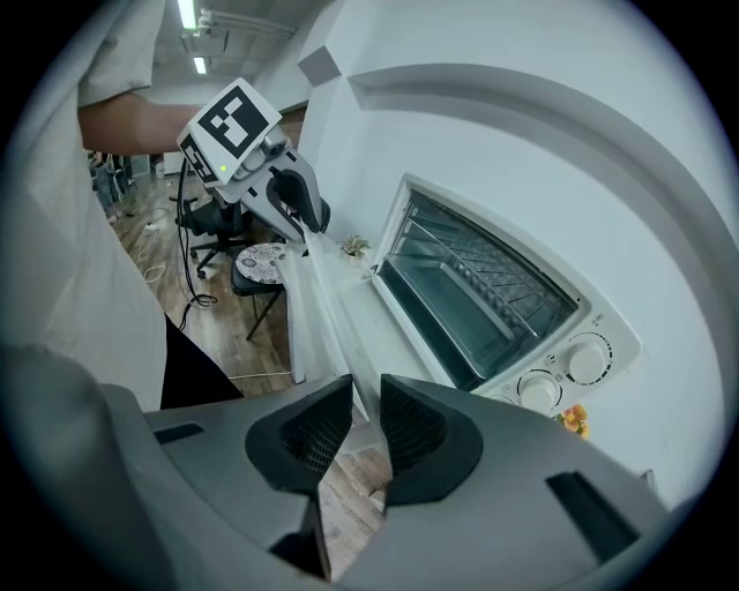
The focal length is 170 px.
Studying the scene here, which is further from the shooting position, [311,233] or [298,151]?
[298,151]

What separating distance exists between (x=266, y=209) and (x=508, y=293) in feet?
1.641

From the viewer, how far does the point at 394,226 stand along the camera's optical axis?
35.1 cm

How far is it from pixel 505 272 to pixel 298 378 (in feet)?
3.172

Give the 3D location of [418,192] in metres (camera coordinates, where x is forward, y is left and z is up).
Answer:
(0.288, -0.093, 0.184)

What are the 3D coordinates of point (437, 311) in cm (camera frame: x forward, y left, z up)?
(31.2, -12.9, -3.5)

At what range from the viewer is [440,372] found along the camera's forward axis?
0.884 ft

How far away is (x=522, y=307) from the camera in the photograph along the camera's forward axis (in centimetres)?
32.5

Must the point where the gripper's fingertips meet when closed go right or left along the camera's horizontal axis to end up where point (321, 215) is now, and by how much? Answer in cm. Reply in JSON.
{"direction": "left", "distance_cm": 5.8}

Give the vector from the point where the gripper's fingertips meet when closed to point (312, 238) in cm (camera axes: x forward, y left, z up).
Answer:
(11.7, 6.8, 12.6)

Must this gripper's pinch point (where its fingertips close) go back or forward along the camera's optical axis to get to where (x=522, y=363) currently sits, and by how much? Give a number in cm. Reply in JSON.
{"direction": "forward", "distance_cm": 4.9}

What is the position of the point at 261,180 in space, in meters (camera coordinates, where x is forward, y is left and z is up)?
(0.159, 0.120, 0.126)

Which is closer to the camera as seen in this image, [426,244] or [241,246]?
[426,244]

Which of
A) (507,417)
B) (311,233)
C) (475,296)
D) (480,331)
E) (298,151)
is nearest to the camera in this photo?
(507,417)

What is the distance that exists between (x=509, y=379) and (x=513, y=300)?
264 millimetres

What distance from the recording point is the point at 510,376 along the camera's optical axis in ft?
0.536

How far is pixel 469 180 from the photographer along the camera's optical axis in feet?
1.745

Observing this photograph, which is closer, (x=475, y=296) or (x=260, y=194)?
(x=260, y=194)

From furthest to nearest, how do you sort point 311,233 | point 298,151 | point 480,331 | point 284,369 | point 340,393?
point 298,151
point 284,369
point 480,331
point 311,233
point 340,393

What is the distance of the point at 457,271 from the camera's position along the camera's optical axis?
1.510 feet

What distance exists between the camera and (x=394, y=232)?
359mm

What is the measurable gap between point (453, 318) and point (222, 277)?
5.510ft

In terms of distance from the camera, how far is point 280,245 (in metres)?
1.044

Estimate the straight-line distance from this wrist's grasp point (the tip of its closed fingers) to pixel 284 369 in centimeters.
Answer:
101.1

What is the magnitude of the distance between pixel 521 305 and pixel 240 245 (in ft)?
6.648

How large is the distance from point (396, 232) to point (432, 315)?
188 millimetres

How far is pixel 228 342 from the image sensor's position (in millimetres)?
903
